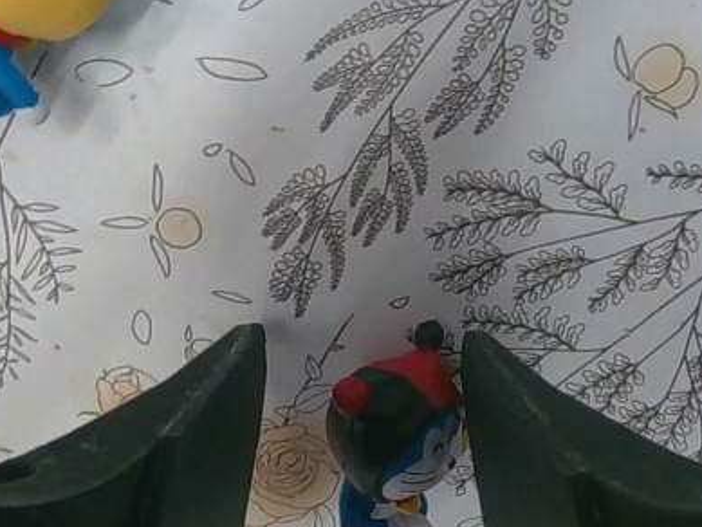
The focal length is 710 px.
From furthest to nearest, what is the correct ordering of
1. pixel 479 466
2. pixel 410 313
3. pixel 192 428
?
pixel 410 313 > pixel 479 466 > pixel 192 428

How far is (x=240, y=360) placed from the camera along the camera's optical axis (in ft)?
0.410

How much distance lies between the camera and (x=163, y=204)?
145mm

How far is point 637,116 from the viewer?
0.440ft

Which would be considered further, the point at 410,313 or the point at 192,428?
the point at 410,313

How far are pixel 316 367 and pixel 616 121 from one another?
0.266ft

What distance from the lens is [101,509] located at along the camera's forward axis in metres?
0.062

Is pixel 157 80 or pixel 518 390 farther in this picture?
pixel 157 80

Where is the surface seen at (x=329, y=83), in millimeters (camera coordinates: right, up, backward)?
(-4, 34, -134)

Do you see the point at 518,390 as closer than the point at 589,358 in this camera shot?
Yes

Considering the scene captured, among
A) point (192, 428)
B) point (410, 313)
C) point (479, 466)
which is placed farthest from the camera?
point (410, 313)

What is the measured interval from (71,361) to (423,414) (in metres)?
0.080

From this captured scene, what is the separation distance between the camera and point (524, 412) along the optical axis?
0.096 meters

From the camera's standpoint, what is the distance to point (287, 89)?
0.135 m

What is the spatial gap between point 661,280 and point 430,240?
0.164 feet

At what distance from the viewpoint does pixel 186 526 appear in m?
0.090

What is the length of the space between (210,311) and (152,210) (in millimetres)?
25

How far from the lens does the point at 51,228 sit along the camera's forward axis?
0.485 ft

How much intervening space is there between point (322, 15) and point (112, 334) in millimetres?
82

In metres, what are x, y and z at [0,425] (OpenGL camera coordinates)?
(-0.083, -0.038, -0.169)

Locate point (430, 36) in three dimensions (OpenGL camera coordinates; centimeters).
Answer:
(1.5, 4.2, -13.0)

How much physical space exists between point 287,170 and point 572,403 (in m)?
0.071

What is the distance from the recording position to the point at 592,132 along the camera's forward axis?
136mm
